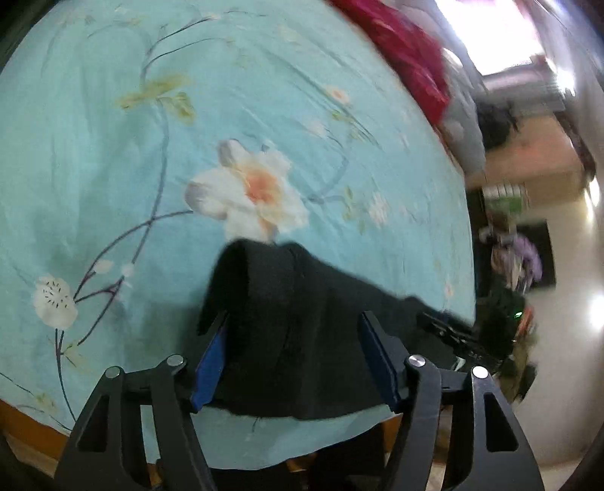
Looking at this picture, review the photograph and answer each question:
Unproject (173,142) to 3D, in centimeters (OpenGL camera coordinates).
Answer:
(-9.3, 8.3, -14.1)

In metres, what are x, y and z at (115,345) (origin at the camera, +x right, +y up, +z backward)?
(-0.113, -0.057, -0.103)

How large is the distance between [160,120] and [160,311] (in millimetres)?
139

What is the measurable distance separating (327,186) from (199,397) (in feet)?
0.751

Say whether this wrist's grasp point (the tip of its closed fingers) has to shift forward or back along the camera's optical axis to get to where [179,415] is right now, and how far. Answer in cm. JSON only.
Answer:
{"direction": "back", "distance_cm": 8.3}

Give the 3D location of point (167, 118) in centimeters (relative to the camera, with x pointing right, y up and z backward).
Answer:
(-10.1, 10.4, -13.7)

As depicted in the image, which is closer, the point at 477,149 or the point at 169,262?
the point at 169,262

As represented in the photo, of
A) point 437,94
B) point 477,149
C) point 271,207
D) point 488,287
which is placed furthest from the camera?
point 488,287

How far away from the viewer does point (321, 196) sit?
0.237 meters

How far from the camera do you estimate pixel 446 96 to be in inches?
25.71

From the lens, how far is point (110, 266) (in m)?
0.107

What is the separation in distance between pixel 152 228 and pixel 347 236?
193 mm

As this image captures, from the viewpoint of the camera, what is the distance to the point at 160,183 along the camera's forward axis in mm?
134

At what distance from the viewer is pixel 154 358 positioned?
119 mm

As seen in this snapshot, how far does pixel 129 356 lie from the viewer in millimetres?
108

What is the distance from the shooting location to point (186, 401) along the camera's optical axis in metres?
0.057

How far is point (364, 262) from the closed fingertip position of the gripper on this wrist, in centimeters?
15.7

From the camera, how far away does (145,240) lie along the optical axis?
0.126 metres

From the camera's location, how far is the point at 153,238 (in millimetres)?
130

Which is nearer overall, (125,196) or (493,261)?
(125,196)

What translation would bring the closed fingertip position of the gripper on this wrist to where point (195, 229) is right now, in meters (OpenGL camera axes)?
(-0.071, 0.052, -0.020)

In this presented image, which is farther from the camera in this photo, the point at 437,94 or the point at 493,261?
the point at 493,261

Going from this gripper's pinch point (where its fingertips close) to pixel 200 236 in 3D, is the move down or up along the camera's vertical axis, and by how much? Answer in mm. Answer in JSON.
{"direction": "up", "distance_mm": 47}

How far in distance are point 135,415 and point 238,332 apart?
0.227 ft

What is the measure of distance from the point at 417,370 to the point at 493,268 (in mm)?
2331

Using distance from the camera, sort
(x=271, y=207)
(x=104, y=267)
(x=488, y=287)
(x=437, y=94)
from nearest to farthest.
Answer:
1. (x=104, y=267)
2. (x=271, y=207)
3. (x=437, y=94)
4. (x=488, y=287)
